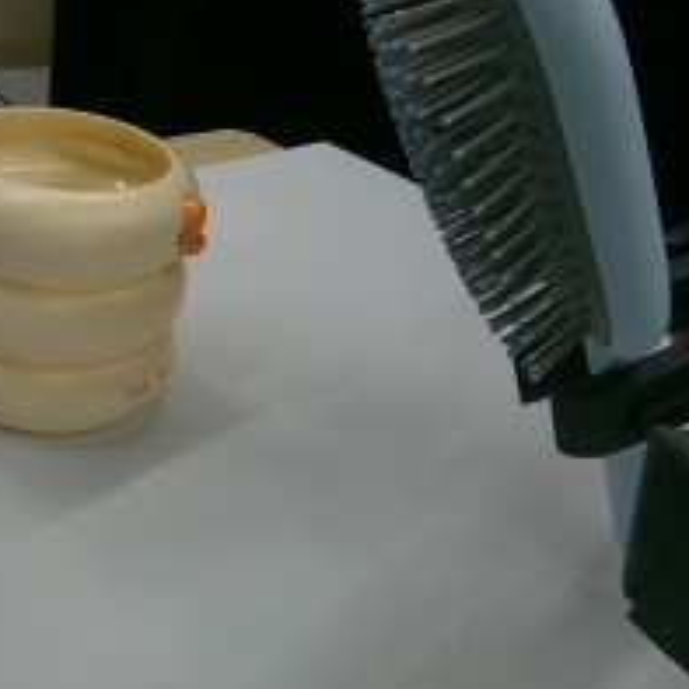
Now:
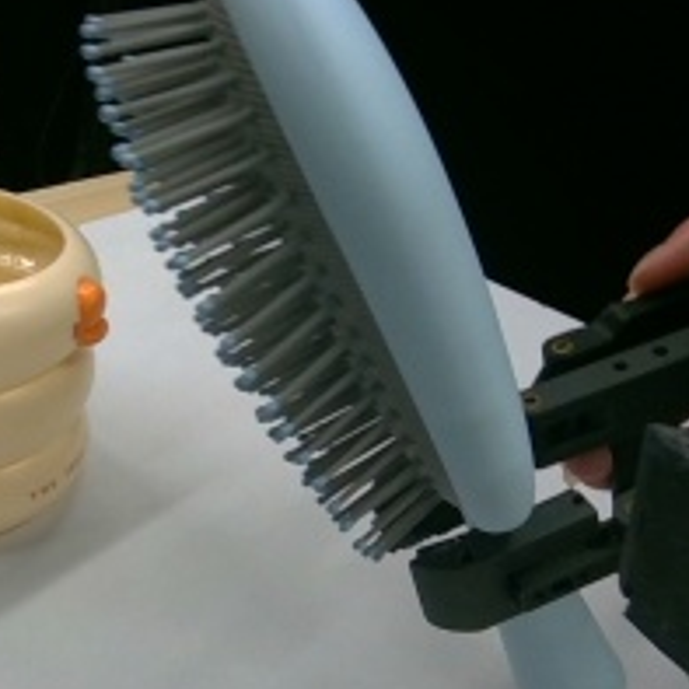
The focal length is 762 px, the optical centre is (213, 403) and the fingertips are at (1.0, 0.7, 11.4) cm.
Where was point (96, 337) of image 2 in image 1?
[195, 249]
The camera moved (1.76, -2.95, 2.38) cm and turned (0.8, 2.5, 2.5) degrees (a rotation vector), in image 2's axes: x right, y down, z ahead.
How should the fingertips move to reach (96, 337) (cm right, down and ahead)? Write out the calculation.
Same point in image 1: (195, 249)
Lens distortion: small
Without the rotation = (195, 249) rotated by (-0.8, -2.5, -2.5) degrees = (155, 261)
Shift in y = 261 - 337 = -76 px
Pixels from centre = 261 - 403 = -142 px
Depth = (focal length * move down - pixels from centre * move ahead) / shift = (762 * (-2.95) - (-142) * 2.38) / (-76) = (-2247.9 - (-337.96)) / (-76) = -1909.94 / (-76) = 25.1 cm
Right of the camera = (x - centre x) * depth / focal length = (96 - 213) * 25.1 / 762 = -3.9 cm
Down from the camera = (y - centre y) * depth / focal length = (337 - 403) * 25.1 / 762 = -2.2 cm
From the fingertips = (right, down, depth) - fingertips = (-3.9, -2.2, 25.1) - (1.0, 0.7, 11.4) = (-4.9, -2.9, 13.7) cm
Between the fingers? no
